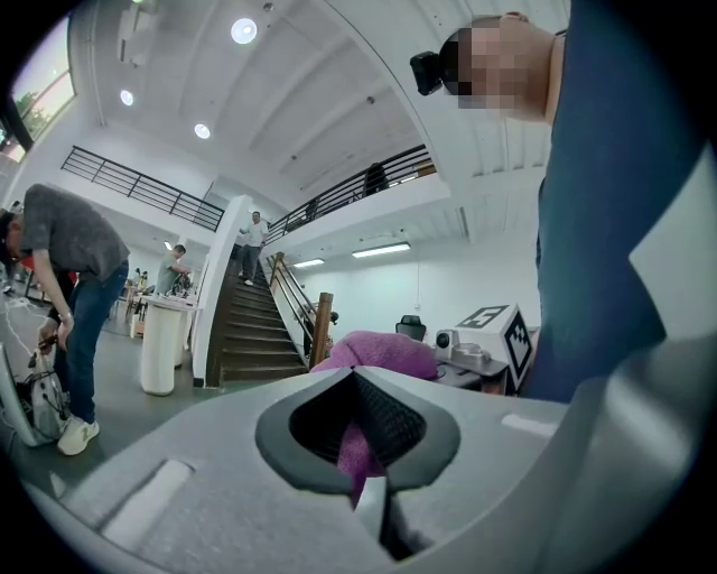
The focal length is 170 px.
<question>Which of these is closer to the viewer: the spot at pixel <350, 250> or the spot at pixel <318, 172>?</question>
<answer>the spot at pixel <350, 250></answer>
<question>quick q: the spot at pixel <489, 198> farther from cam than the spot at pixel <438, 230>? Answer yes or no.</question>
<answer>no</answer>
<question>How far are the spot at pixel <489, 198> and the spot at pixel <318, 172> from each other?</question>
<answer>5.30 meters</answer>
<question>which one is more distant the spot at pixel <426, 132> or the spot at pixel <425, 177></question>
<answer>the spot at pixel <425, 177></answer>
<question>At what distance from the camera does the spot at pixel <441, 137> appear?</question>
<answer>1.11 meters</answer>
